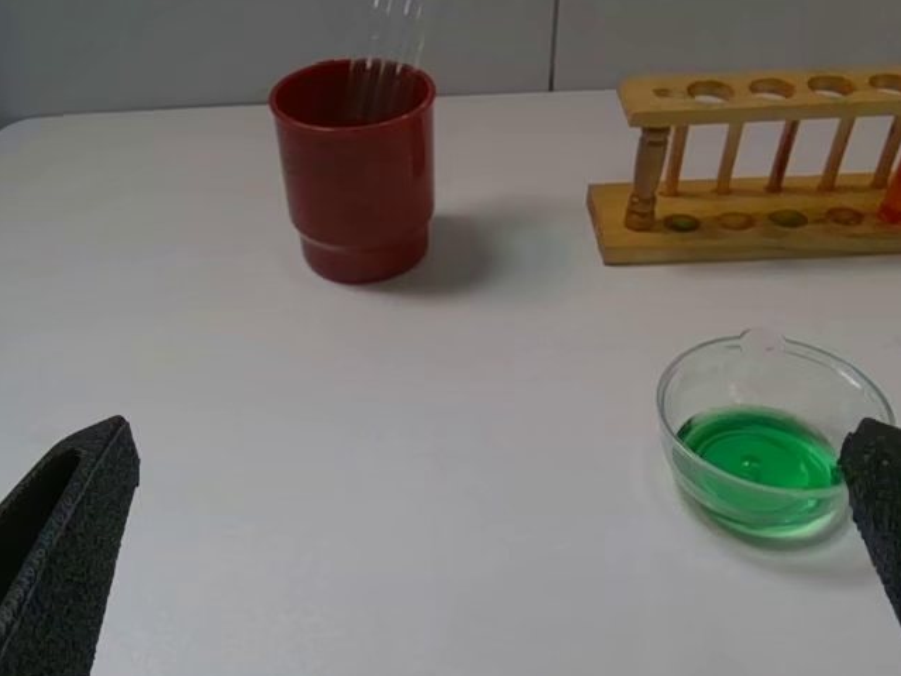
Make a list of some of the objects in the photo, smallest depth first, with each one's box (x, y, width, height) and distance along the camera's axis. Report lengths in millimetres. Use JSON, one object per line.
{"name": "glass dish", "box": [657, 329, 237, 217], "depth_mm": 398}
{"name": "red cup", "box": [269, 59, 167, 225], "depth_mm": 445}

